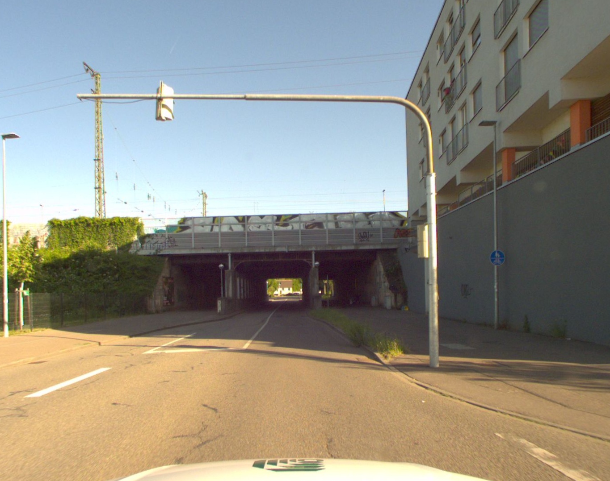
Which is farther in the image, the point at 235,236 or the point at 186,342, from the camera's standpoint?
the point at 235,236

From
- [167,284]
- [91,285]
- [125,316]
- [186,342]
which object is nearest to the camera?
[186,342]

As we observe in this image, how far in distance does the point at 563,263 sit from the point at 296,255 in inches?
1163

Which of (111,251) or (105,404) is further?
(111,251)

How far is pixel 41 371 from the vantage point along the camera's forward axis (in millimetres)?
9624

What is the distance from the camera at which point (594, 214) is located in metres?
12.6

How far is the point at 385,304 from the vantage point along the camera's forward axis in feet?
120

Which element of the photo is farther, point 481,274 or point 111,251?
point 111,251

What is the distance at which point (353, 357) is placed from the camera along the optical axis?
11.1 m

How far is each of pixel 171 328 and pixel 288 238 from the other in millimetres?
18565

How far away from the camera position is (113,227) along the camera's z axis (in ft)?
132

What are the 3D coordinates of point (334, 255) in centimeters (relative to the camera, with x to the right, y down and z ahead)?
(279, 149, 4230)

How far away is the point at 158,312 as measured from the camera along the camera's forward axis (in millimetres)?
36206

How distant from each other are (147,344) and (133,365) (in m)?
4.94

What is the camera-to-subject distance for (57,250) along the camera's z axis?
3989cm

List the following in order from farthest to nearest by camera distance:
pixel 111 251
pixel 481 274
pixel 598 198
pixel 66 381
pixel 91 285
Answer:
pixel 111 251 > pixel 91 285 > pixel 481 274 > pixel 598 198 > pixel 66 381

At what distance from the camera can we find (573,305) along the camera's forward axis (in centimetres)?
1337

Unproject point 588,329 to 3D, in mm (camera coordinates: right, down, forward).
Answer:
(8056, 2564, 12617)

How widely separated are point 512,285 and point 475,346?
225 inches

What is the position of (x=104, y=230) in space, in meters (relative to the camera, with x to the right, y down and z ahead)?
(-18.94, -0.89, 40.12)

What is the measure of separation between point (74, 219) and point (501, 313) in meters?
37.6

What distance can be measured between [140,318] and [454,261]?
2008 centimetres

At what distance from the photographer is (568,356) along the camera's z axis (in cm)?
995
